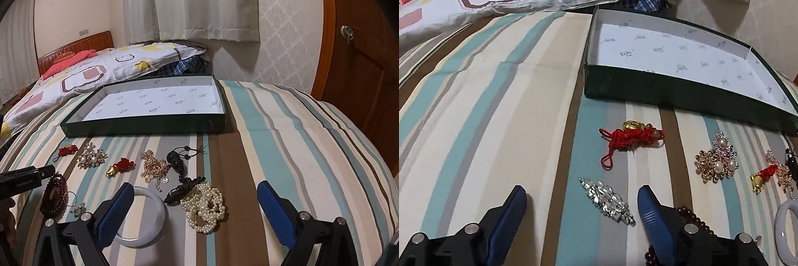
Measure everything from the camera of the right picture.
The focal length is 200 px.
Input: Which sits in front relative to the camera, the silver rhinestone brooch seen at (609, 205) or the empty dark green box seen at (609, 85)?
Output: The silver rhinestone brooch.
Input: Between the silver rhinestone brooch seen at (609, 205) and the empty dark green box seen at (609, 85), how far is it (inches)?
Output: 4.0 inches.
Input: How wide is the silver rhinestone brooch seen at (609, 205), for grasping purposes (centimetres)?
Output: 1.6 centimetres.
